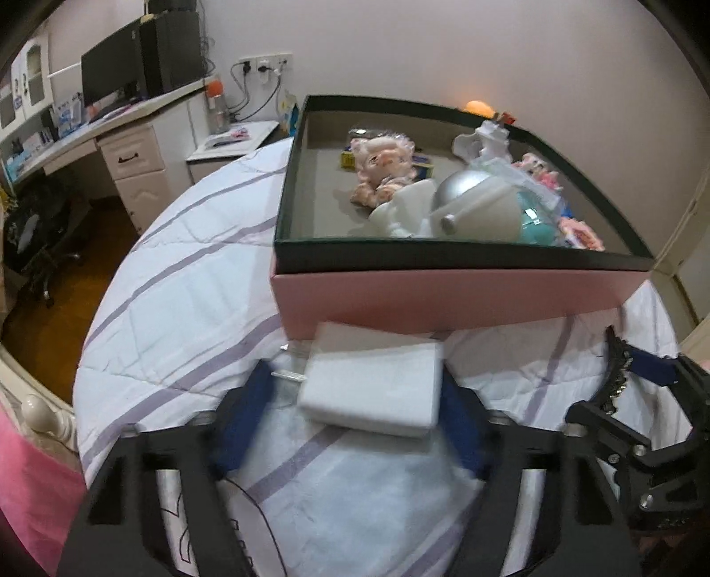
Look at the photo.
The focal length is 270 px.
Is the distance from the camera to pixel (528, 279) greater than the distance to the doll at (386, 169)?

no

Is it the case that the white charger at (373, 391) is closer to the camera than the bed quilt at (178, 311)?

yes

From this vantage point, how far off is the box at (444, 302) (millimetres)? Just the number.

111

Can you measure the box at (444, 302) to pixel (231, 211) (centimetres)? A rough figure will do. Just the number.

16

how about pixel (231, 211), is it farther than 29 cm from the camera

no

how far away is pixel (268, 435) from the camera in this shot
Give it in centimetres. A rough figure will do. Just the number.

9

